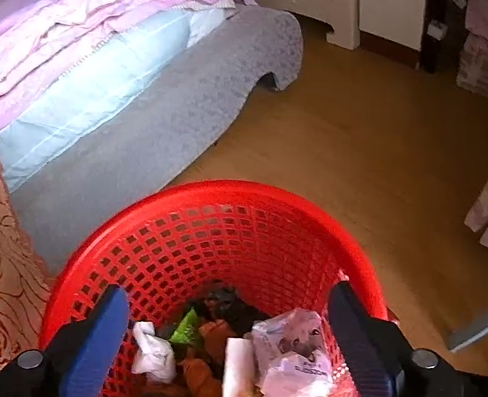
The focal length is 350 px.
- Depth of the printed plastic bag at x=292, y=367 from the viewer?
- 20.5 centimeters
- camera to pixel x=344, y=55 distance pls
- 133.9 centimeters
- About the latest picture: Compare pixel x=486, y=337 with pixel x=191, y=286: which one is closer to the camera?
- pixel x=191, y=286
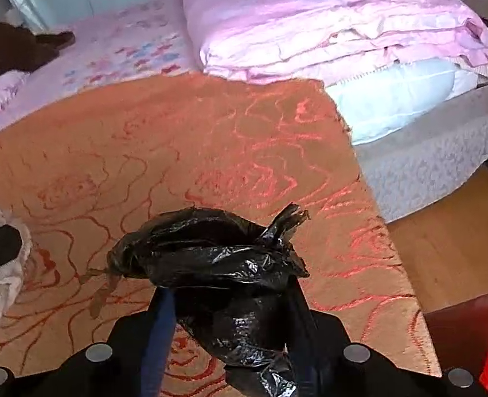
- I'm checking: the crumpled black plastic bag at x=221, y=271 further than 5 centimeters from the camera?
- yes
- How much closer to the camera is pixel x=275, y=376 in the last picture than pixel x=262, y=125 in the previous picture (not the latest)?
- 101.1 centimeters
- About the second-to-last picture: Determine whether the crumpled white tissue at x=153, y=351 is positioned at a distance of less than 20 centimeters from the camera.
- no
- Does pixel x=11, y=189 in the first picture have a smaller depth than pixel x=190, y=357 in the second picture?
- no
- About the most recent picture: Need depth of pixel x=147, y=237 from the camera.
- 11.2 centimeters
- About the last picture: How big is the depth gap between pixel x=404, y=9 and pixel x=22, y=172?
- 39.0 centimeters
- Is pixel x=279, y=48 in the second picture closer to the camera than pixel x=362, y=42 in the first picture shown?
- yes
